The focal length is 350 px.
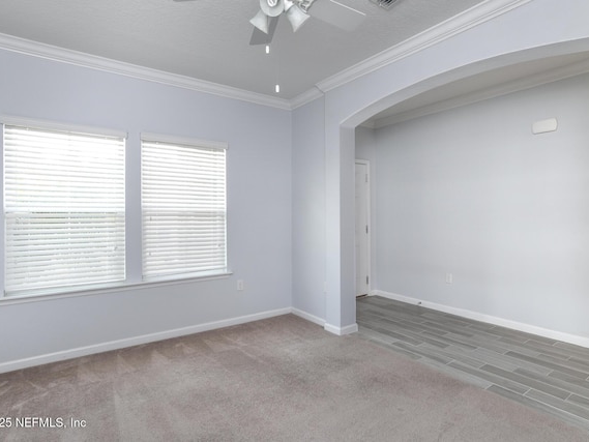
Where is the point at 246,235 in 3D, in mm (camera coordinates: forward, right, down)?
(4389, -596, 182)

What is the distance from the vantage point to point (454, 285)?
15.1 ft

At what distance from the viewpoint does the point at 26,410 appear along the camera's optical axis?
248 cm

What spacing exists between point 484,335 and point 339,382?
1988 millimetres

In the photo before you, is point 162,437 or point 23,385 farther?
point 23,385

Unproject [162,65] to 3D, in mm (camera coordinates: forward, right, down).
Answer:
(3555, -1339, -1574)

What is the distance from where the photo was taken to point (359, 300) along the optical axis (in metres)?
5.38

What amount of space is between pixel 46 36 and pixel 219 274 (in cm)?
277

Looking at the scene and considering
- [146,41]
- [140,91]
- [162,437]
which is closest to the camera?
[162,437]

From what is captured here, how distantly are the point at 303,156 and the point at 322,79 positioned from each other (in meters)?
1.00

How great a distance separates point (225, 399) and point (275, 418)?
468mm

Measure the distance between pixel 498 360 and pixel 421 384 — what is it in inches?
37.4

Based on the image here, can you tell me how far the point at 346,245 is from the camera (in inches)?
155

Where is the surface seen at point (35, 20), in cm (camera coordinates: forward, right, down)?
(275, -200, -156)

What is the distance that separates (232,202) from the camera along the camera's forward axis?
168 inches

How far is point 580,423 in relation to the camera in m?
2.17

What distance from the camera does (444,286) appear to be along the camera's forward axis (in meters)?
4.73

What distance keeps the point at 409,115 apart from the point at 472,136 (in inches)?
40.0

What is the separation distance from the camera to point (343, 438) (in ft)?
6.89

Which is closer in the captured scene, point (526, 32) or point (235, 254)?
point (526, 32)

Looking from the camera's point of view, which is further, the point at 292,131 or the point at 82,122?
the point at 292,131

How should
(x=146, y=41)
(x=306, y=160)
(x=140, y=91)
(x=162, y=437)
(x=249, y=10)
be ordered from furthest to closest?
(x=306, y=160) → (x=140, y=91) → (x=146, y=41) → (x=249, y=10) → (x=162, y=437)

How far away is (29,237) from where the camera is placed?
10.3ft
